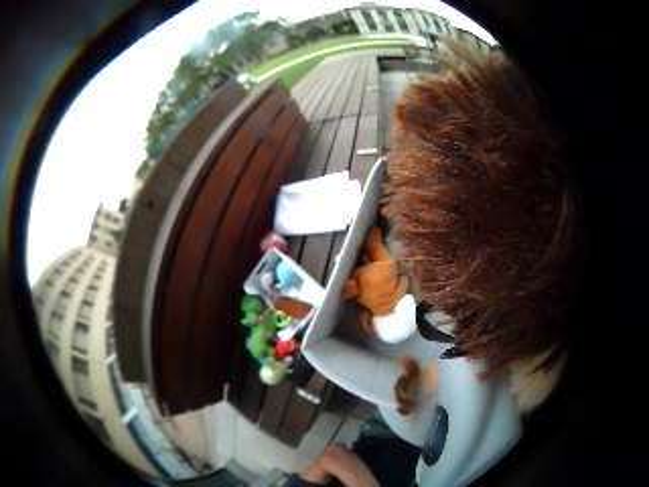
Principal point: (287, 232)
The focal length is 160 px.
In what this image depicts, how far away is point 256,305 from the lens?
0.761m

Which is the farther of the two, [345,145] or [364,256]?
[345,145]

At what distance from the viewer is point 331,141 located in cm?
106.8

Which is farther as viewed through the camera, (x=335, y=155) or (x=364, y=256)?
(x=335, y=155)

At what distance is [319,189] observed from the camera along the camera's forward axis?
3.039 ft

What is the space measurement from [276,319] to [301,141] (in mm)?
1347

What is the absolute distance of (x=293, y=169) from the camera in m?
1.124

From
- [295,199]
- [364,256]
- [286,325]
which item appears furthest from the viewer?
[295,199]

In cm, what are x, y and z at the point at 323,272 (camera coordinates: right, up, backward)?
(17.0, -19.3, -73.7)

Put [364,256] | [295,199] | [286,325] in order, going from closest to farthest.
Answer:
[364,256], [286,325], [295,199]

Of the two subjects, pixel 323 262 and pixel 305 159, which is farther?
pixel 305 159

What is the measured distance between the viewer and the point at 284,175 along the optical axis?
1.131 metres

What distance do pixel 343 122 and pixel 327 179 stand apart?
2.152 ft

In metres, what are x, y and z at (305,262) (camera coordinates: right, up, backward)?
(0.088, -0.154, -0.799)

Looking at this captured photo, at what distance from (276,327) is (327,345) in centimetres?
54.6

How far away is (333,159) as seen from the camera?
984 mm

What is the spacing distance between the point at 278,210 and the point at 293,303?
0.575m

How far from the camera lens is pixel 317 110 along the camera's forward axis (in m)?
1.356

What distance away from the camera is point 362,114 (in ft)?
3.452

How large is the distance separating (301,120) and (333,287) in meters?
1.490

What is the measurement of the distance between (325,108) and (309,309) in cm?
177.2

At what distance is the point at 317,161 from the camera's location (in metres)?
1.045

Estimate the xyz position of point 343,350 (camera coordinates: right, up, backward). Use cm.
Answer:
(11.3, -23.9, -26.1)
